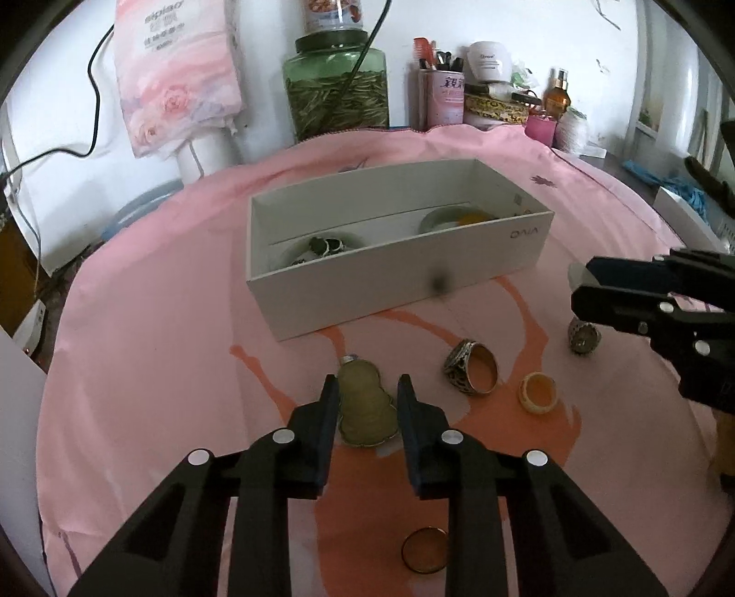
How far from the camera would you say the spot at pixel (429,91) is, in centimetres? 29.3 centimetres
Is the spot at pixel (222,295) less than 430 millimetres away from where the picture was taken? Yep
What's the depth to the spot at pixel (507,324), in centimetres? 15.0 centimetres
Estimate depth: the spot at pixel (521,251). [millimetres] 162 millimetres
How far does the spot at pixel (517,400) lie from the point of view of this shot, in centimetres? 12.0 centimetres
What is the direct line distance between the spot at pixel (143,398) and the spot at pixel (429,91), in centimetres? 45.0 centimetres
